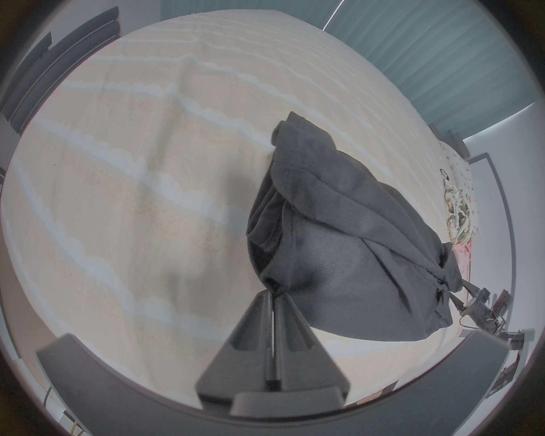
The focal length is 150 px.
(1) How far back from the lens is the point at column 301, row 83?
Solution: 6 in
(2) how far is it the point at column 243, row 127 to the point at column 224, row 169
Solution: 2 in
(3) Is the point at column 188, row 242 or is the point at column 243, row 127 the farther one from the camera?
Solution: the point at column 243, row 127
(4) Depth reading at the point at column 212, row 228?
Solution: 4 in
(5) What's the spatial distance between the point at column 301, row 83 and the point at column 232, row 237?
Solution: 9 in
(6) How far away from the viewer does the point at column 247, row 269 sit?
Solution: 4 in
(7) The point at column 232, row 237 is how far from the camera?
Solution: 4 in
